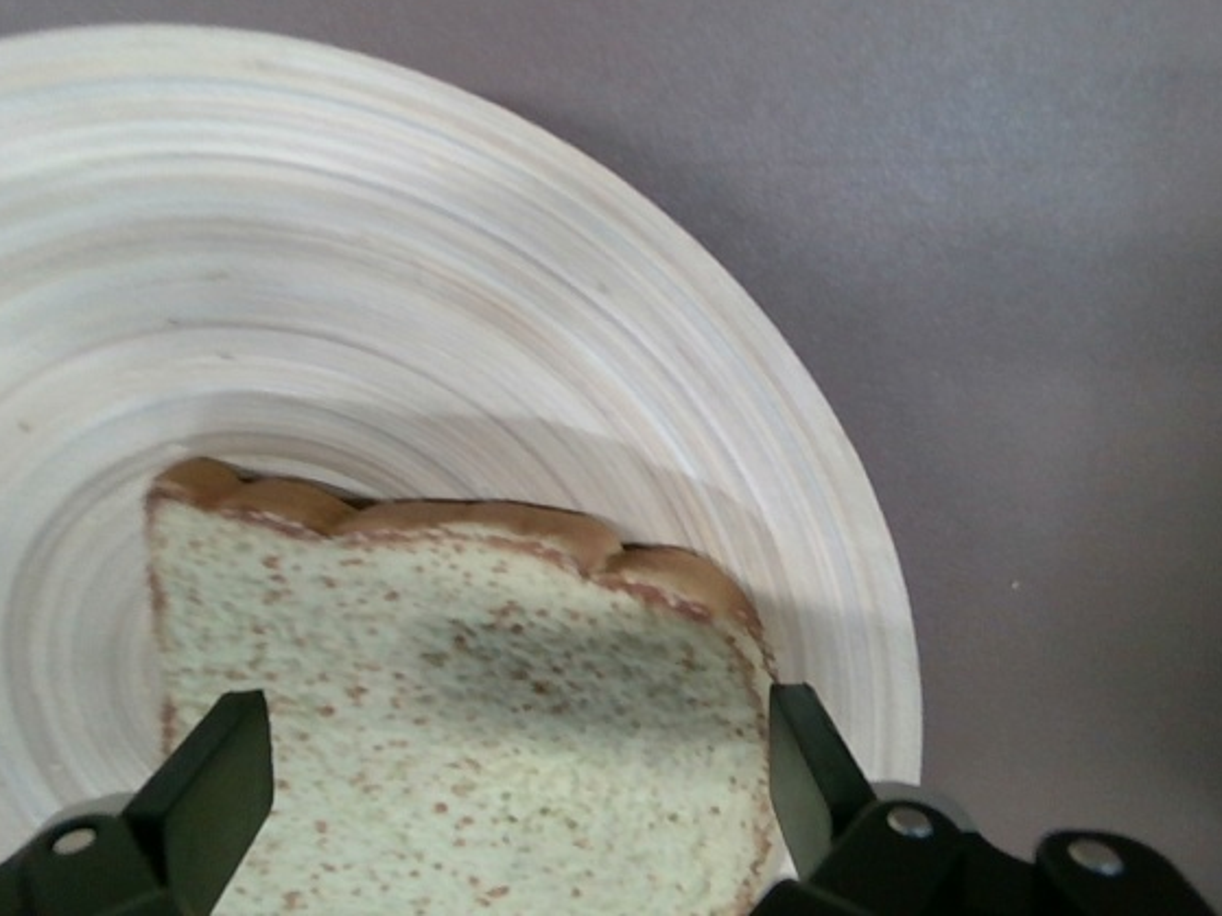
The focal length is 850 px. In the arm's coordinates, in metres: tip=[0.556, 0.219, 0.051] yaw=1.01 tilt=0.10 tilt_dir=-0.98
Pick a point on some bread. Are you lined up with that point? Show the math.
Bread: at (519, 707)
Spot straight below the gripper: (527, 657)
Offset right in the picture ≈ -0.002 m
Offset up in the picture ≈ -0.012 m
Picture right, in the arm's axes = (cos(yaw), sin(yaw)) = (cos(1.01), sin(1.01)) = (0.532, 0.847)
Picture up, in the arm's axes = (-sin(yaw), cos(yaw)) = (-0.847, 0.532)
Move = offset right × picture right + offset up × picture up = -0.002 × (0.532, 0.847) + (-0.012) × (-0.847, 0.532) = (0.009, -0.008) m
Target = tip + move = (0.556, 0.219) + (0.009, -0.008) = (0.565, 0.211) m
Distance to move = √(0.009² + (-0.008)²) = 0.012 m
Lined up (within 0.02 m)? 0.012 < 0.02, so yes
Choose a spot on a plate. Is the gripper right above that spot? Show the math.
Plate: at (165, 243)
Spot straight below the gripper: (527, 657)
Offset right in the picture ≈ -0.074 m
Offset up in the picture ≈ 0.087 m
Picture right, in the arm's axes = (cos(yaw), sin(yaw)) = (cos(1.01), sin(1.01)) = (0.532, 0.847)
Picture up, in the arm's axes = (-sin(yaw), cos(yaw)) = (-0.847, 0.532)
Move = offset right × picture right + offset up × picture up = -0.074 × (0.532, 0.847) + 0.087 × (-0.847, 0.532) = (-0.113, -0.016) m
Target = tip + move = (0.556, 0.219) + (-0.113, -0.016) = (0.443, 0.203) m
Distance to move = √((-0.113)² + (-0.016)²) = 0.114 m
Lined up (within 0.02 m)? 0.114 ≥ 0.02, so no
